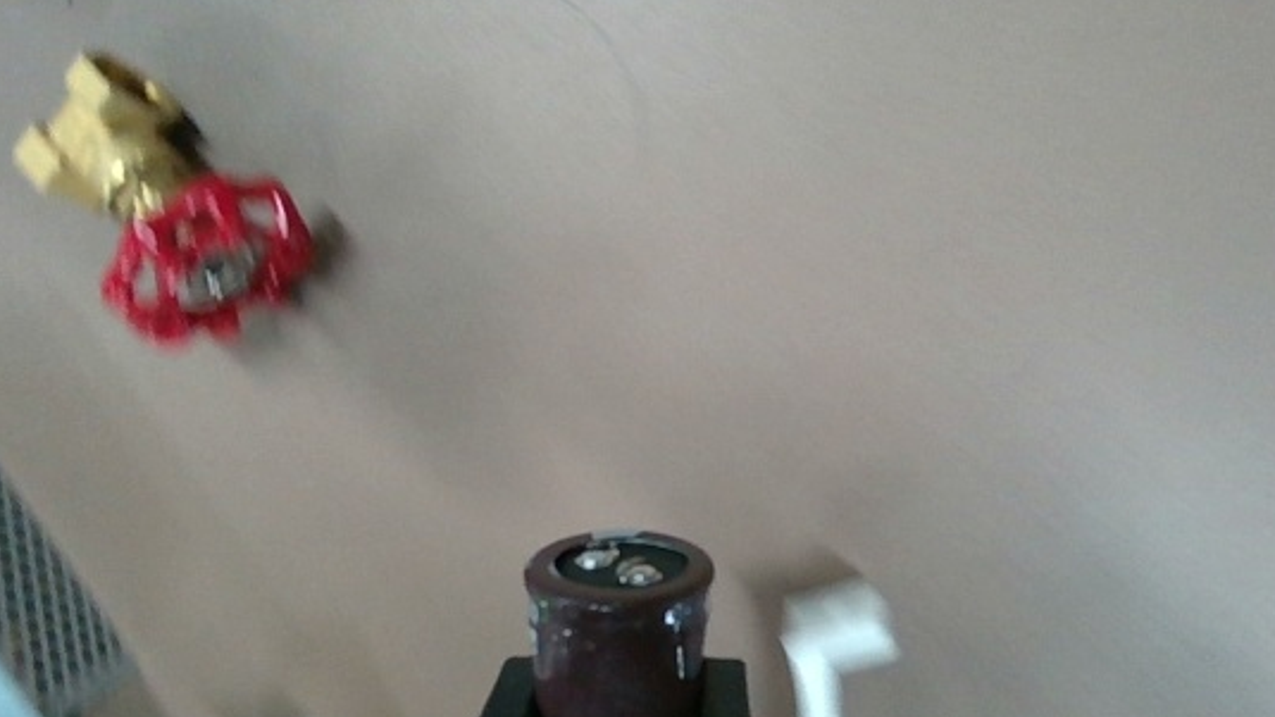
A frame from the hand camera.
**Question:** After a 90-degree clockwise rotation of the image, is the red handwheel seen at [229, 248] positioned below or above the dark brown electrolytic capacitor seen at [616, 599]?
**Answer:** Above.

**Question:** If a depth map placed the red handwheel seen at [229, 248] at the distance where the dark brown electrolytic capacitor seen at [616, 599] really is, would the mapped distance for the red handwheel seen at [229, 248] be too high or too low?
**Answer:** Too low.

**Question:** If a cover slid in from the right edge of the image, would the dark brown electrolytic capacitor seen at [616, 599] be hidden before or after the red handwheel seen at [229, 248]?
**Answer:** Before.

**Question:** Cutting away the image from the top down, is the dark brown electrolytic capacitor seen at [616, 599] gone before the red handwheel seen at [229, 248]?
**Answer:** No.

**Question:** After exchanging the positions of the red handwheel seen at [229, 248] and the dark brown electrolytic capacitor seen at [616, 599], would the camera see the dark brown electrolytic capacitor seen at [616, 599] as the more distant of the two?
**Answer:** Yes.

